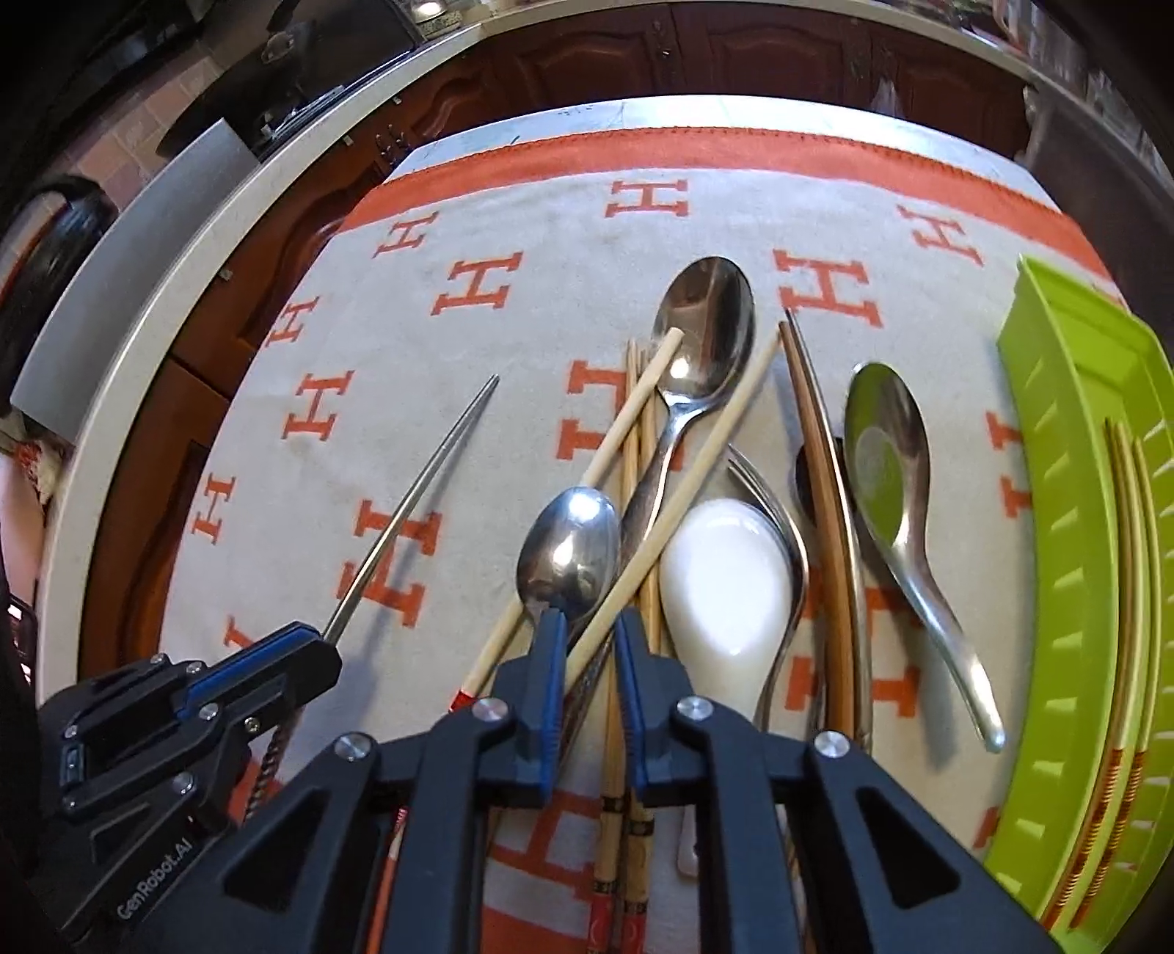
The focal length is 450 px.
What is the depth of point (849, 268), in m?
0.16
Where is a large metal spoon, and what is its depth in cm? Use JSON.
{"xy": [704, 315], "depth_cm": 14.9}
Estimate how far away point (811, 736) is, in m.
0.11
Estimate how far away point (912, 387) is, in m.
0.14
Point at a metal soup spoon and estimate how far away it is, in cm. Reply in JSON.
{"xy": [895, 470], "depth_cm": 11.8}
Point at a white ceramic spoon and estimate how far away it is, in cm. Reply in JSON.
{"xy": [727, 579], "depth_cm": 11.8}
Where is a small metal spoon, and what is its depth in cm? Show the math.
Pixel: (571, 551)
Edge pixels: (532, 616), (608, 499)
Apparent size = √((608 - 532)² + (616 - 499)²) = 140 px
Physical size ≈ 4.4 cm
Distance = focal length · physical size / apparent size = 450 · 4.4 / 140 = 14.1 cm
